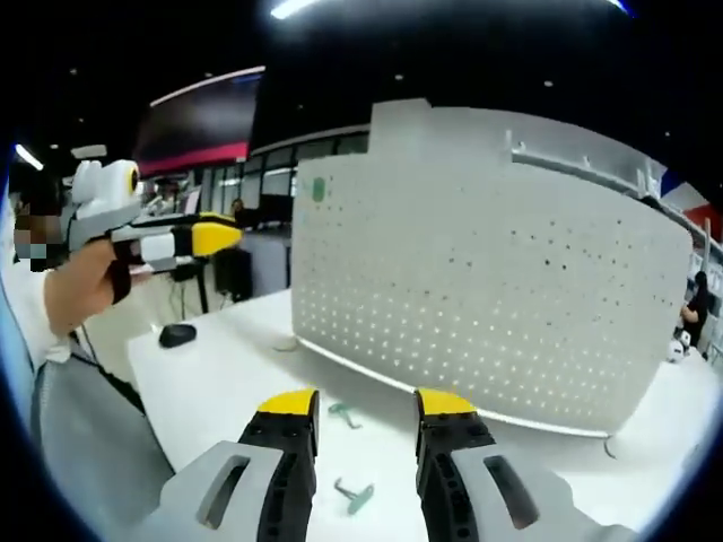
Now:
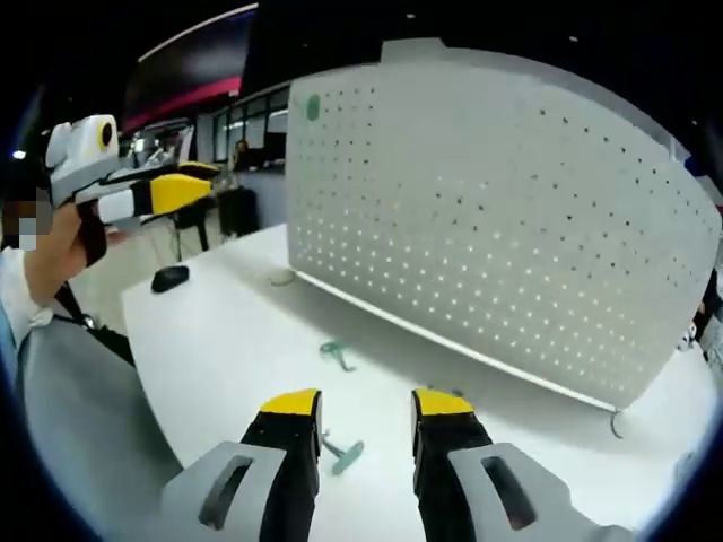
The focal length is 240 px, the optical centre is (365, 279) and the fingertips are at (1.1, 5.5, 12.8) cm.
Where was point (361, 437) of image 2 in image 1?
[371, 482]
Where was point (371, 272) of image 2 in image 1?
[372, 337]
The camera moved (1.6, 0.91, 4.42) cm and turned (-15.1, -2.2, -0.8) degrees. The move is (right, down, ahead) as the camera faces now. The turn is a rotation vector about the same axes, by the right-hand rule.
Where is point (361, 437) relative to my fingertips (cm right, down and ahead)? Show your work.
Match in image 1: (371, 482)
Lens distortion: too large to triangulate
Depth ≈ 20.8 cm
Right of the camera ≈ -0.4 cm
Down from the camera ≈ 16.2 cm
Offset = (right, down, depth) - fingertips = (-0.4, 16.2, 20.8) - (1.1, 5.5, 12.8) = (-1.5, 10.7, 8.0) cm
Would closing now pinch that exact spot? no
